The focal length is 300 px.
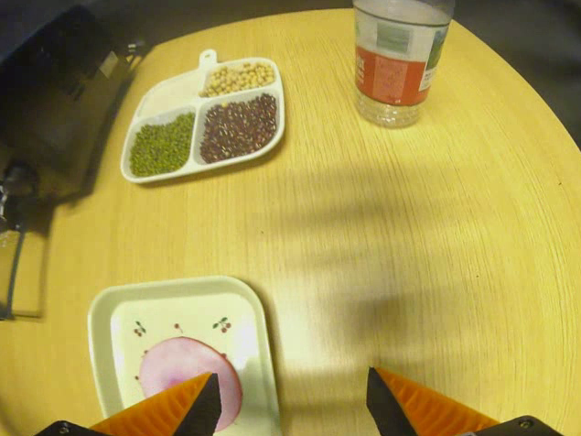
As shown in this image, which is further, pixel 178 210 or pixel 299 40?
pixel 299 40

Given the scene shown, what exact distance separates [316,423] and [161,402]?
0.106 meters

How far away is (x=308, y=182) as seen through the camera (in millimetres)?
213

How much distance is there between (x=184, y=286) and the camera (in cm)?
18.4

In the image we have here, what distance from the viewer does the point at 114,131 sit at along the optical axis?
0.288 metres

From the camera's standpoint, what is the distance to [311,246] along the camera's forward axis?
0.192 meters

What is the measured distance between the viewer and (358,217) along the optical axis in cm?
19.6

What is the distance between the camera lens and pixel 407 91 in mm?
178

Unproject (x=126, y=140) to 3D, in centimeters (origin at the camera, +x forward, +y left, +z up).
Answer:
(24.7, 15.8, 9.1)

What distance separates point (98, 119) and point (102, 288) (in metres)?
0.214

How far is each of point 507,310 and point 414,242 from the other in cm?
8.9

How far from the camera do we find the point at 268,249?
0.197 m

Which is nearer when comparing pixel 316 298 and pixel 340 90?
pixel 316 298

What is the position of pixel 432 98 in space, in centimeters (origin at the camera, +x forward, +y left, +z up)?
(23.3, -13.2, 13.3)

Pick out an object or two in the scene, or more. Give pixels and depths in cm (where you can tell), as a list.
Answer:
- water bottle (400, 29)
- oven (20, 115)
- square pale plate (249, 322): 17.7 cm
- wooden table (450, 267): 17.1 cm

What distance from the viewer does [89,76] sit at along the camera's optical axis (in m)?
0.238

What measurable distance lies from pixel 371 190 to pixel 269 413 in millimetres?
187

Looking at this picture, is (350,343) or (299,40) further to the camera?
(299,40)
